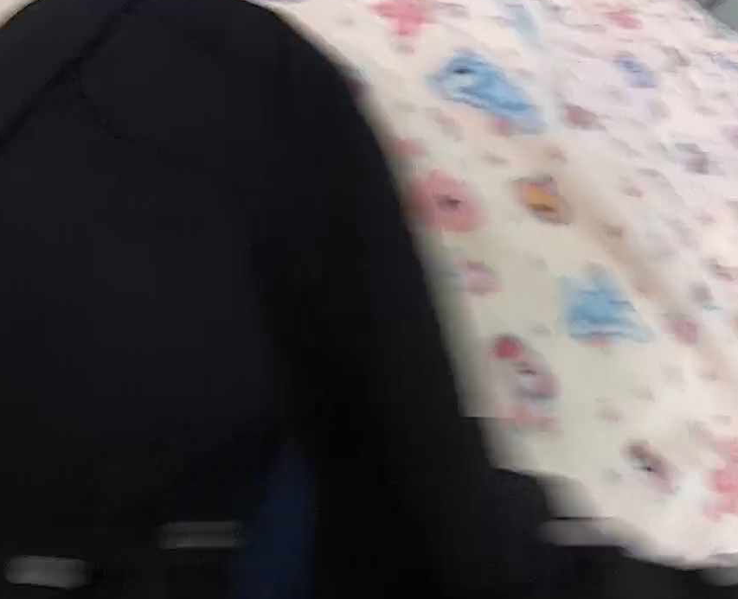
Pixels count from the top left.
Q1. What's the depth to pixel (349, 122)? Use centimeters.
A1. 18 cm

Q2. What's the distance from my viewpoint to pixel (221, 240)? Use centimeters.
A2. 15 cm

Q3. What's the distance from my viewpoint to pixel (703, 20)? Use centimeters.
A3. 60 cm

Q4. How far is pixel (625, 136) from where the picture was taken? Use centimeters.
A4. 27 cm

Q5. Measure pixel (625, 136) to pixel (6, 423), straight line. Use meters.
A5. 0.32 m

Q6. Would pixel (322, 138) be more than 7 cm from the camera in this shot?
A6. yes

